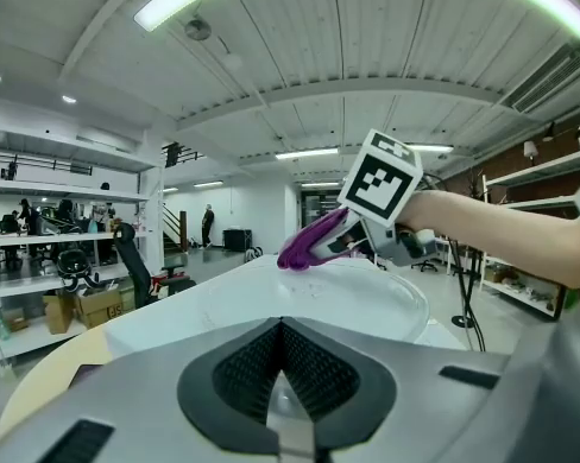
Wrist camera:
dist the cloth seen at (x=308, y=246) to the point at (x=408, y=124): 3.71 m.
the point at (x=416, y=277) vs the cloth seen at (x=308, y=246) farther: The point at (x=416, y=277).
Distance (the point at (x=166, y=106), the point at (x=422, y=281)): 5.56 m.
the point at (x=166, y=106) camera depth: 2.05 m.
